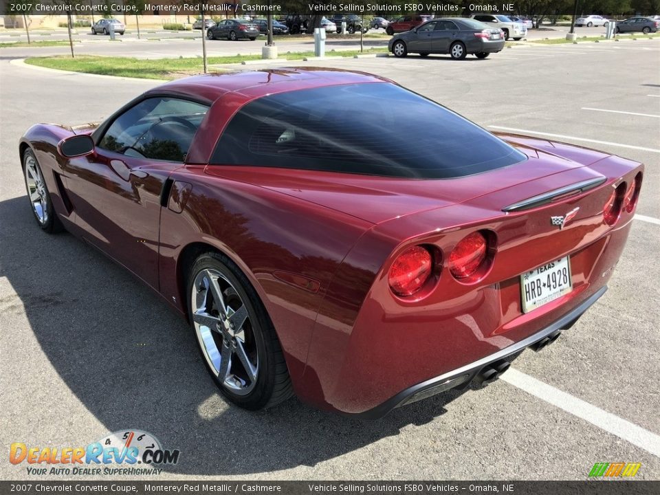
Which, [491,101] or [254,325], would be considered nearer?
[254,325]

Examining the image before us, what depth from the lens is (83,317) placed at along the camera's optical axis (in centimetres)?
363

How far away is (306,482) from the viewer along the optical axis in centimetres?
234

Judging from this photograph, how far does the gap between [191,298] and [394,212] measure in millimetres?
1313

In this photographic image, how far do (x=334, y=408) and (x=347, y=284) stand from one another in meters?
0.53

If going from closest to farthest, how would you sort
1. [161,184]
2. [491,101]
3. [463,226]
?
[463,226] < [161,184] < [491,101]

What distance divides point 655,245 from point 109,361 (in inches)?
167

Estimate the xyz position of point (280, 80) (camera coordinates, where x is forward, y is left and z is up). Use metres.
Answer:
(3.28, 0.28, 0.94)

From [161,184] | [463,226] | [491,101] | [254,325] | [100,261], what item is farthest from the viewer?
[491,101]

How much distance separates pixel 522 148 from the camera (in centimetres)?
317

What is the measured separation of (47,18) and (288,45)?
43174 millimetres

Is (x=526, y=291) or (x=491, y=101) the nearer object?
(x=526, y=291)

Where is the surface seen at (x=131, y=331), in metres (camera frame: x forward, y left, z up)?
(3.47, 1.18, -0.50)

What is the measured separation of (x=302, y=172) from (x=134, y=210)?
1.17m

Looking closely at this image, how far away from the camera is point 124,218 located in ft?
11.1

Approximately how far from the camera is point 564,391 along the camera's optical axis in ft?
9.44

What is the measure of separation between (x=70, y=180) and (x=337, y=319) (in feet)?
9.40

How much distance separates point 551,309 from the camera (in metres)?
2.49

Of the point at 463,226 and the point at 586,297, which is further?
the point at 586,297

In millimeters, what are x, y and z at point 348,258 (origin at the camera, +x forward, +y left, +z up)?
(2018, -66, -39)

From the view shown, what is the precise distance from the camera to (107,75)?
17.2 meters

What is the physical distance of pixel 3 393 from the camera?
2.88 m

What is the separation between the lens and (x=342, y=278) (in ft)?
6.66
